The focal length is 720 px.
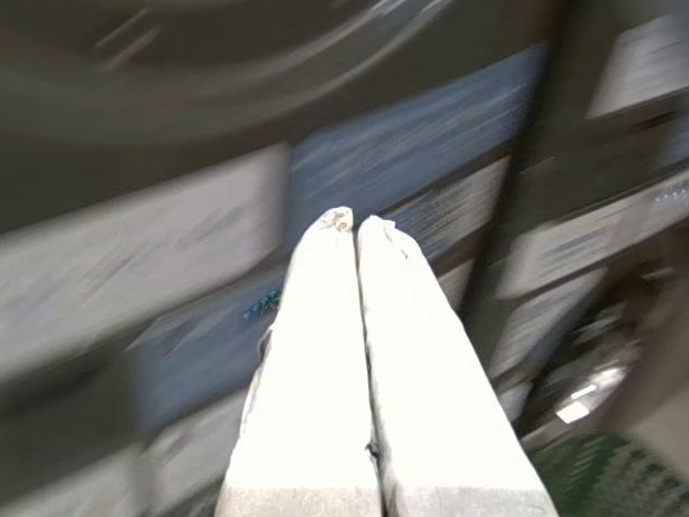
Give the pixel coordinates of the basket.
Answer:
(625, 510)

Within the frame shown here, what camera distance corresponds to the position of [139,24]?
0.393 meters

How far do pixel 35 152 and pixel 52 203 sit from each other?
0.033 meters

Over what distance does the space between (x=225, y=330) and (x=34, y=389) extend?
0.537 ft

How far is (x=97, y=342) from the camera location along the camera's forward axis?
478 millimetres

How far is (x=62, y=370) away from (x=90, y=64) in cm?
20.3

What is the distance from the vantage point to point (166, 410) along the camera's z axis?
1.885 ft

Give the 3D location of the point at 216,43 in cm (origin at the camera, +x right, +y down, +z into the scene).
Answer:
(-7.8, -12.7, 43.3)

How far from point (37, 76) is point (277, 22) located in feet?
0.504

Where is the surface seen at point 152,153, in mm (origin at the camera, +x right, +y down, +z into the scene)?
(-119, -64, 439)

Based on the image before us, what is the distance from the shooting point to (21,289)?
412 mm

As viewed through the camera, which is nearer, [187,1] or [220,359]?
[187,1]

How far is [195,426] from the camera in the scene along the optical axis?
0.614 meters

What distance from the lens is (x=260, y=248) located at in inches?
22.09

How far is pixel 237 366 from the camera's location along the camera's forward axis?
61.4 cm

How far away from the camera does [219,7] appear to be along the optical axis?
0.420m
